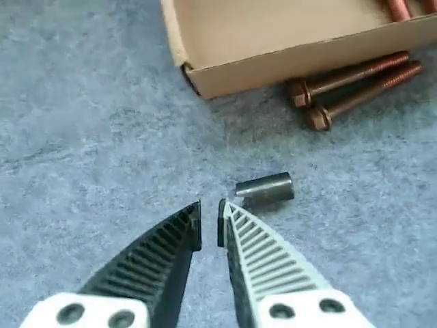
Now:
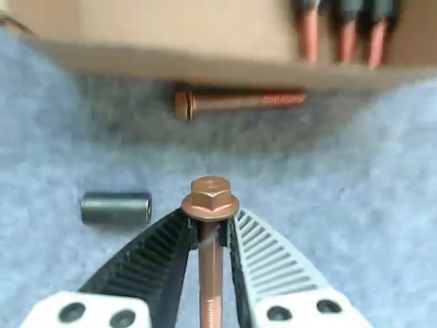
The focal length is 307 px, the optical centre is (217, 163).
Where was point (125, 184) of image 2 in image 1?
[263, 174]
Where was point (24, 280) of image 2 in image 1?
[203, 270]
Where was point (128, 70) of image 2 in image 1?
[252, 77]
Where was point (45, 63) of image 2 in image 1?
[182, 96]
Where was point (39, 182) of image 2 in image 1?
[198, 188]
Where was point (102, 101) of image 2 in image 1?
[230, 112]
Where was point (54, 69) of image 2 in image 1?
[190, 98]
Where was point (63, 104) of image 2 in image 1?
[202, 123]
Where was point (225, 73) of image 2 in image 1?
[336, 51]
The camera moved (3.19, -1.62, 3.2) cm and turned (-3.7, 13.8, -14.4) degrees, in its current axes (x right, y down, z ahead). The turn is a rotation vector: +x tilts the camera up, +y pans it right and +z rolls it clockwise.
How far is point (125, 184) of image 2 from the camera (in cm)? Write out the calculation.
Match in image 1: (263, 174)
Lens distortion: small
Corrected for the turn = (263, 174) rotated by (3.7, -13.8, 14.4) degrees = (188, 156)
Parallax in x = 188 − 125 = 63 px
Pixels from centre = 188 − 217 = -29 px
Depth = (focal length × move right − pixels from centre × move ahead) / parallax = (307 × 3.19 − (-29) × 3.2) / 63 = (979.33 − (-92.8)) / 63 = 1072.13 / 63 = 17.0 cm
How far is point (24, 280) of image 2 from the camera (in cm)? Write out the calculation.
Match in image 1: (203, 270)
Lens distortion: small
Corrected for the turn = (203, 270) rotated by (3.7, -13.8, 14.4) degrees = (103, 237)
Parallax in x = 103 − 24 = 79 px
Pixels from centre = 103 − 217 = -114 px
Depth = (focal length × move right − pixels from centre × move ahead) / parallax = (307 × 3.19 − (-114) × 3.2) / 79 = (979.33 − (-364.8)) / 79 = 1344.13 / 79 = 17.0 cm
